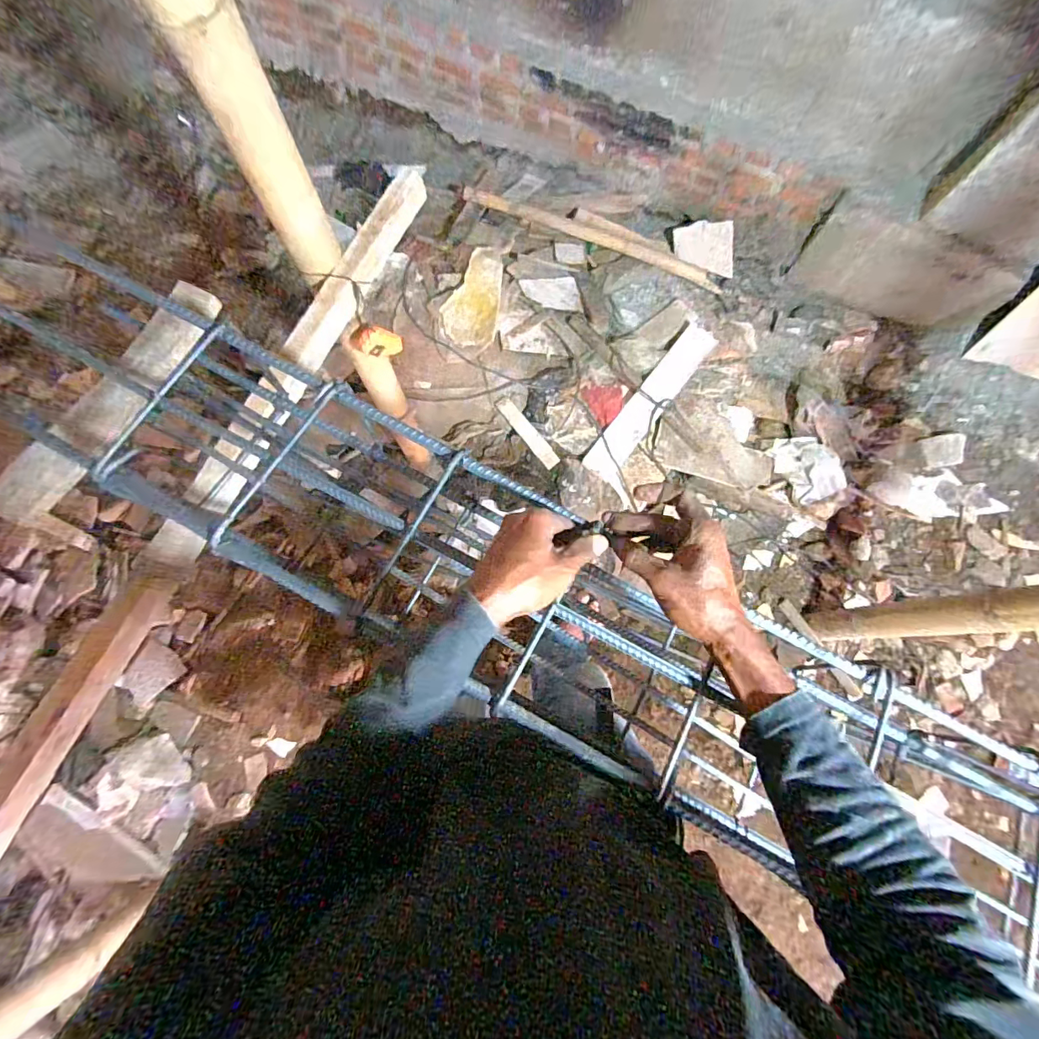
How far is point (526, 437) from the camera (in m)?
1.44
